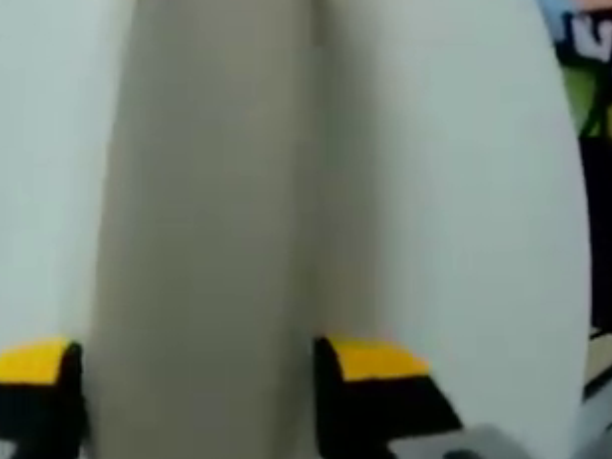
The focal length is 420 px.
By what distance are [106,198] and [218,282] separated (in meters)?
0.037

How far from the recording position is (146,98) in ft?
0.327

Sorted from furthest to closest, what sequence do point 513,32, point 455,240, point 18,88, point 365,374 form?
point 513,32
point 455,240
point 18,88
point 365,374

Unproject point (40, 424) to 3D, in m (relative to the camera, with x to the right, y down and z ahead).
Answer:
(-0.047, 0.041, 0.063)

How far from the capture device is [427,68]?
155 millimetres

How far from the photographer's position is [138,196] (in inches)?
3.82

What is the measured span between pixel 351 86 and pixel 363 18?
0.032 metres

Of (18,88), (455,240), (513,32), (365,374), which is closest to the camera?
(365,374)

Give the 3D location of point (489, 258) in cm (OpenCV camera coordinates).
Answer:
(7.3, 1.3, 15.3)

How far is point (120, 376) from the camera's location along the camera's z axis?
0.092 meters

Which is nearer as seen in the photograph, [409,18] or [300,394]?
[300,394]

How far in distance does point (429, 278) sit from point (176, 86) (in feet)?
0.348

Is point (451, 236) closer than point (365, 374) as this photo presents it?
No

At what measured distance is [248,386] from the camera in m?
0.098

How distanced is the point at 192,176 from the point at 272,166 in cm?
2.0

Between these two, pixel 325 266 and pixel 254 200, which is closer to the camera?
pixel 254 200

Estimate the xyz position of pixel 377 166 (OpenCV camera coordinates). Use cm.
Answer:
(2.6, -2.1, 14.5)

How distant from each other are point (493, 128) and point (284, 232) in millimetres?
110

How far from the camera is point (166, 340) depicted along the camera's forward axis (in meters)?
0.095

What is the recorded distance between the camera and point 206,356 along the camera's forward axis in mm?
97

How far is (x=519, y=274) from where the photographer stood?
0.157m

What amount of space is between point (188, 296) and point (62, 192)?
6.0 cm

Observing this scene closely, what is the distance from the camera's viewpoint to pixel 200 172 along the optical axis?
0.100 m
